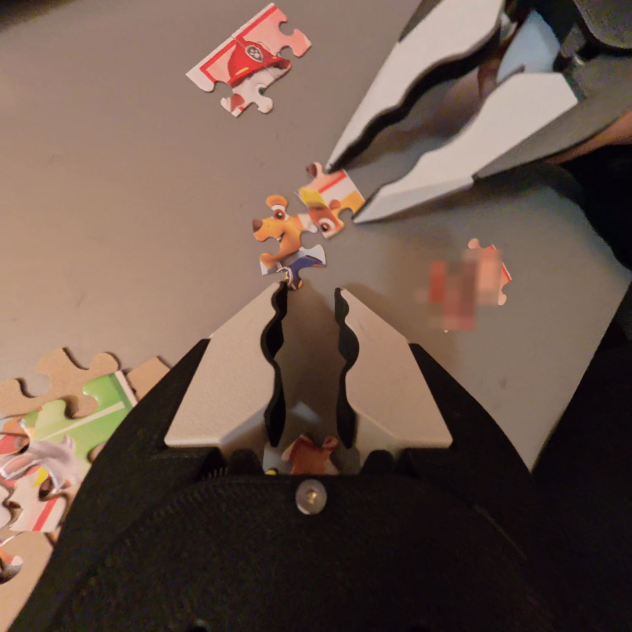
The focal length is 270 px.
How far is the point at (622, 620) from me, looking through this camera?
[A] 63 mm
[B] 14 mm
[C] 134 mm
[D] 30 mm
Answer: [C] 134 mm
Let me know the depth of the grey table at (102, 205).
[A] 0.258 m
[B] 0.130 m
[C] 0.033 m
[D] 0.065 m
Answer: [B] 0.130 m
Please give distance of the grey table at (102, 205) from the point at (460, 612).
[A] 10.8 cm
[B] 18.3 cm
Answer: [B] 18.3 cm
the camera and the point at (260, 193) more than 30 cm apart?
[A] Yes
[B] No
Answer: [B] No
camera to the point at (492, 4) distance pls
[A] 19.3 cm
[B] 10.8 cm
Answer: [B] 10.8 cm
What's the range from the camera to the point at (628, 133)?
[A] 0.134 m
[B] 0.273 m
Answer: [A] 0.134 m
